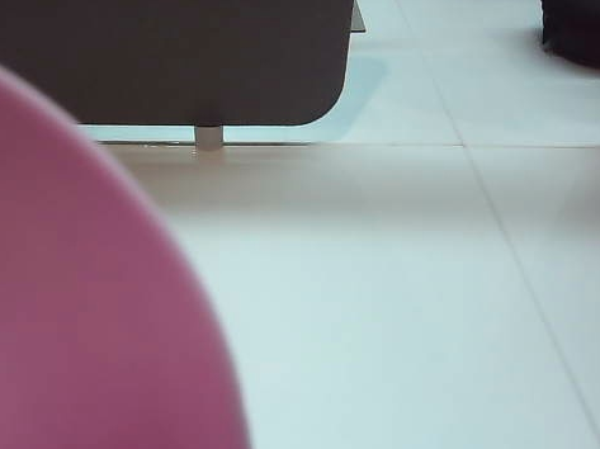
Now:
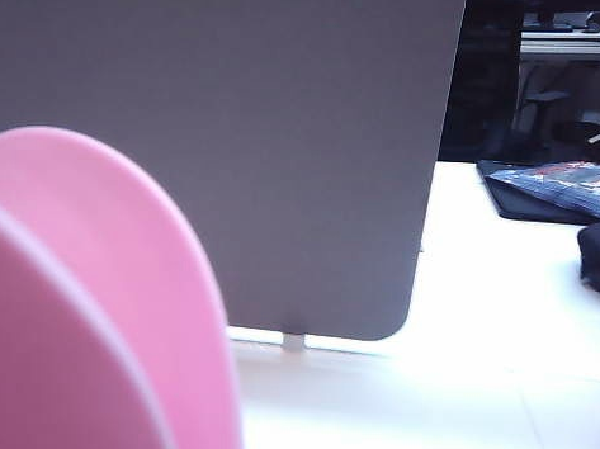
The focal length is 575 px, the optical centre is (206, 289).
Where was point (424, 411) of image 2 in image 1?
[363, 199]
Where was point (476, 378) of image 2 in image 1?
[424, 158]
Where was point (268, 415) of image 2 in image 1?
[178, 222]
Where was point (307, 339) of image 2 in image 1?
[225, 132]
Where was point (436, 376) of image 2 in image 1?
[378, 160]
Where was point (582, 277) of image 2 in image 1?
[544, 41]
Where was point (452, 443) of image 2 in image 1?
[396, 229]
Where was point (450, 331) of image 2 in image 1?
[395, 112]
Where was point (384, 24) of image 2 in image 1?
out of view
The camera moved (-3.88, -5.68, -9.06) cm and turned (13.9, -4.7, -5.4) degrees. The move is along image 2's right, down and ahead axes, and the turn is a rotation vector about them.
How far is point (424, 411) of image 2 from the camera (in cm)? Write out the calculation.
In image 1: (363, 199)
Lens distortion: small
With the camera's turn undone = (363, 199) rotated by (-13.9, 4.7, 5.4) degrees = (415, 356)
Parallax in y = 356 - 411 = -55 px
Pixels from centre = 356 - 289 = 67 px
Depth = (focal length * move down - pixels from centre * move ahead) / parallax = (575 * (-5.68) - 67 * (-9.06)) / (-55) = (-3266 - (-607.02)) / (-55) = -2658.98 / (-55) = 48.3 cm
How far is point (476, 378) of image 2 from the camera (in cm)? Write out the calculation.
In image 1: (424, 158)
Lens distortion: small
With the camera's turn undone = (424, 158) rotated by (-13.9, 4.7, 5.4) degrees = (480, 321)
Parallax in y = 321 - 378 = -57 px
Pixels from centre = 321 - 289 = 32 px
Depth = (focal length * move down - pixels from centre * move ahead) / parallax = (575 * (-5.68) - 32 * (-9.06)) / (-57) = (-3266 - (-289.92)) / (-57) = -2976.08 / (-57) = 52.2 cm
